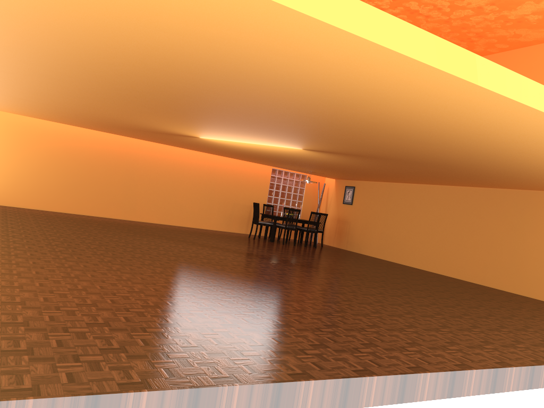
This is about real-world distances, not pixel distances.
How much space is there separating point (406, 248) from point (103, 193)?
21.1 ft

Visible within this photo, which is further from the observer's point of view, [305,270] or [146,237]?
[146,237]

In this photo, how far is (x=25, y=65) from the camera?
423 cm

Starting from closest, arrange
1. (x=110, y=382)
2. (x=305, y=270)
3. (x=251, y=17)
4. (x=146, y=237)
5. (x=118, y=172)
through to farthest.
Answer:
1. (x=110, y=382)
2. (x=251, y=17)
3. (x=305, y=270)
4. (x=146, y=237)
5. (x=118, y=172)

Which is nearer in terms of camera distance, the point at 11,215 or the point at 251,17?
the point at 251,17

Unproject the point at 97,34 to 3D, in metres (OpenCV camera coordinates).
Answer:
(-1.09, -1.06, 2.95)

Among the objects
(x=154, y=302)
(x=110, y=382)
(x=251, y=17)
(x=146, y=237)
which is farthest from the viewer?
(x=146, y=237)

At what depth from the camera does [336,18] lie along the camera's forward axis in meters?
2.24

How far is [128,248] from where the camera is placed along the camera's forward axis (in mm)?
5873

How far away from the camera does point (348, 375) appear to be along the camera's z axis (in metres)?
2.49

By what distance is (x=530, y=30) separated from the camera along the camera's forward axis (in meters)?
7.46

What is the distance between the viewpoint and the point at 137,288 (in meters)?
3.77

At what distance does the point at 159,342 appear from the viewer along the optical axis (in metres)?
2.54

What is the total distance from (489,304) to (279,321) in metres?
3.74

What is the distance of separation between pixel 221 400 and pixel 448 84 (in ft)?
7.18

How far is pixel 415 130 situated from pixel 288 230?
6.50 meters

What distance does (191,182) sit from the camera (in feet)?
35.3

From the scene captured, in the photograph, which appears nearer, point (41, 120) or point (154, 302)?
point (154, 302)

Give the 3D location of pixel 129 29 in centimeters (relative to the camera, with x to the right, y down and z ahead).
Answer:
(-84, -102, 276)

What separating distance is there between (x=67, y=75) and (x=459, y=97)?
3423 millimetres

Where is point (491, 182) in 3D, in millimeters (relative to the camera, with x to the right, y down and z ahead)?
(3497, -342, 7499)

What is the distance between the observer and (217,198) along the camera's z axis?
437 inches

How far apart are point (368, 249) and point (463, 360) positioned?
25.4 feet
